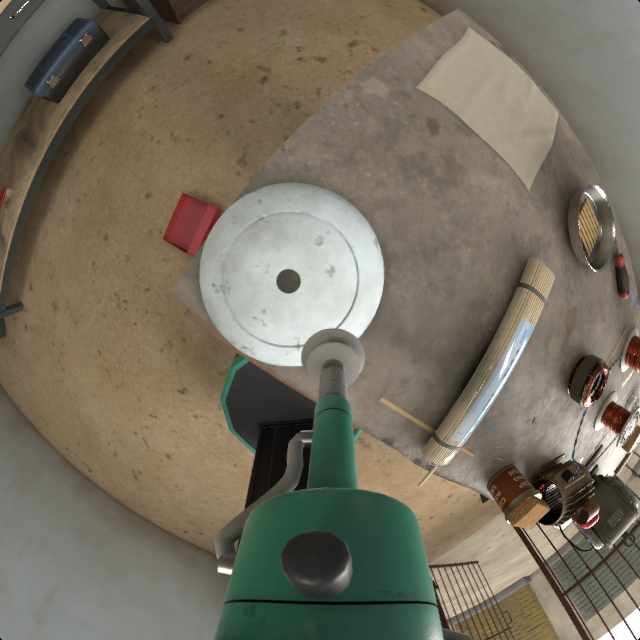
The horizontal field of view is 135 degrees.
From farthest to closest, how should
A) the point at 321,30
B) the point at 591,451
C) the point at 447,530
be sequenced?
1. the point at 447,530
2. the point at 321,30
3. the point at 591,451

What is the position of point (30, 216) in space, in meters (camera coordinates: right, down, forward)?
(-1.687, -0.603, 0.844)

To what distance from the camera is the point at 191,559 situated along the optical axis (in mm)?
1383

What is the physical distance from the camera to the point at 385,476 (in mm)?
1365

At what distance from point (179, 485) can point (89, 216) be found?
1604mm

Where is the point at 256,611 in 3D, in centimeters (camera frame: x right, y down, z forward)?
(-1.2, 5.3, 2.8)

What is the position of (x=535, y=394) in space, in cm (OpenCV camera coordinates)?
(39.6, 13.7, 37.7)

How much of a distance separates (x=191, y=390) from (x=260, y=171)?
45.29 inches

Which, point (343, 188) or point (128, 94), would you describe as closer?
point (343, 188)

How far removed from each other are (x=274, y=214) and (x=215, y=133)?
39.11 inches

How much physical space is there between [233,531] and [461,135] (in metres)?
0.42

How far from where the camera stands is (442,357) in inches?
13.42

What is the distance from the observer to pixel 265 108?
86.4cm

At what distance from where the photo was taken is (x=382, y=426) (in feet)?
1.19

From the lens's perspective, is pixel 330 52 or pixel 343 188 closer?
pixel 343 188

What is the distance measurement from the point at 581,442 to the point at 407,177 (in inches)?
32.65

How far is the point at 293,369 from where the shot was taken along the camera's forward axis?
0.33m

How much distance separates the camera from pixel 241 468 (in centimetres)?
129.2

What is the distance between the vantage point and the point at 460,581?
87.10 inches

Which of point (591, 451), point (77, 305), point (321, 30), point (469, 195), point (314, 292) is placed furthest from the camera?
point (77, 305)

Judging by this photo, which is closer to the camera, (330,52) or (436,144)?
(436,144)

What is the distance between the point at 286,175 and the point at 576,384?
611 mm

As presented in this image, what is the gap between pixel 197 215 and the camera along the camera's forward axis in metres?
0.96
